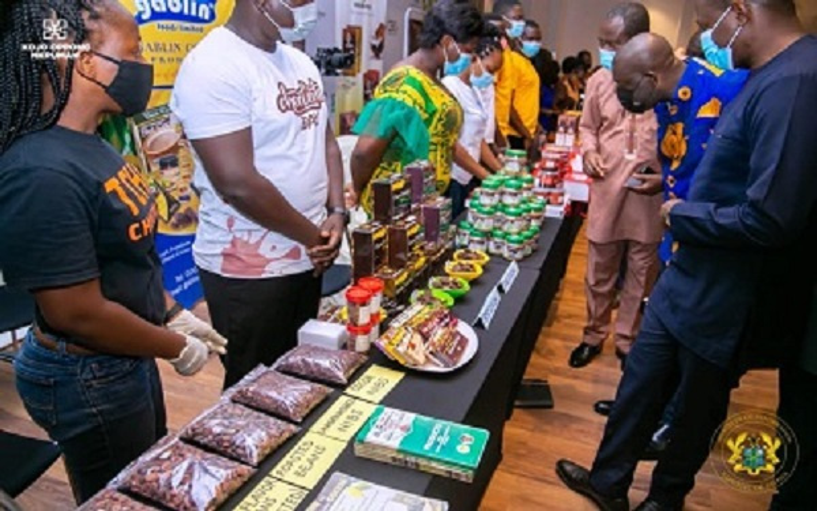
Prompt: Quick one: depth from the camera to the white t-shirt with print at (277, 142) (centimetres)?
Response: 204.8 cm or so.

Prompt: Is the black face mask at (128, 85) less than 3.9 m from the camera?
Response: Yes.

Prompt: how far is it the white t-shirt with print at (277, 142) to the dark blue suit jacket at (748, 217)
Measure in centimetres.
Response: Looks like 122.6 cm.

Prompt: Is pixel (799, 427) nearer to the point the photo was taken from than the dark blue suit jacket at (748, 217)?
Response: No.

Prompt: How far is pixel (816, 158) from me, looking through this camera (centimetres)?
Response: Roughly 185.2 cm.

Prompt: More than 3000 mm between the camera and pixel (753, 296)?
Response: No.

